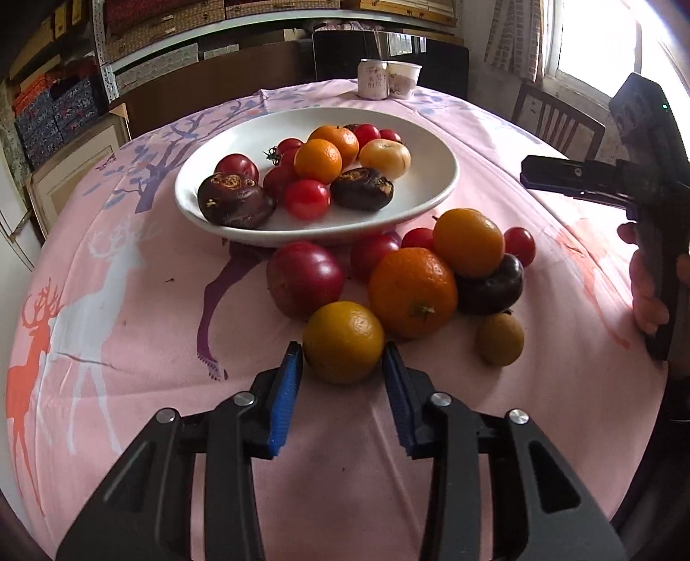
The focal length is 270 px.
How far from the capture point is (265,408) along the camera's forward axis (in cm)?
7.5

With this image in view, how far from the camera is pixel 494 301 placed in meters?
0.12

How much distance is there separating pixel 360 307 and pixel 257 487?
0.322 ft

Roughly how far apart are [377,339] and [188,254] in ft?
0.51

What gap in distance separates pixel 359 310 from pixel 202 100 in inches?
48.35

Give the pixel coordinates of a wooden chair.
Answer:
(556,121)

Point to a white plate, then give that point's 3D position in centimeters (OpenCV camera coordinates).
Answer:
(448, 172), at (8.9, -9.3, 19.3)

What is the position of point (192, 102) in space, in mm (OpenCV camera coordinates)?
(-638, -781, 804)

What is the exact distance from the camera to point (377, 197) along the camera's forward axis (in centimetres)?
17.8

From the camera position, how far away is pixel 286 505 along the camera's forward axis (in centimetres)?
8.5

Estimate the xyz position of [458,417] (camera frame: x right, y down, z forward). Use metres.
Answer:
(0.034, 0.039, 0.065)

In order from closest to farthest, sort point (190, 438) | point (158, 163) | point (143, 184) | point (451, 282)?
point (190, 438), point (451, 282), point (143, 184), point (158, 163)

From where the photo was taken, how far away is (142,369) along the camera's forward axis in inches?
4.82

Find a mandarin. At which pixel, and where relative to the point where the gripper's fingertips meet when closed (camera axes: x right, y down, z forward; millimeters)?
[411,291], offset (31, -32, -16)

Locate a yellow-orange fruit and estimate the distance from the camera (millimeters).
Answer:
(342, 340), 106 millimeters

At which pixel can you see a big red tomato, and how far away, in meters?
[304, 281], 0.124 meters

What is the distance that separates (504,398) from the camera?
111 mm

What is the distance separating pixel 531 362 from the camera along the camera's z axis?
121 mm

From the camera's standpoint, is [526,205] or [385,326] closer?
[385,326]

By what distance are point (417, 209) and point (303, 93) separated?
52.2cm

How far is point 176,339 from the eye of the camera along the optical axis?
0.449 ft

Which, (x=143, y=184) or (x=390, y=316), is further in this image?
(x=143, y=184)
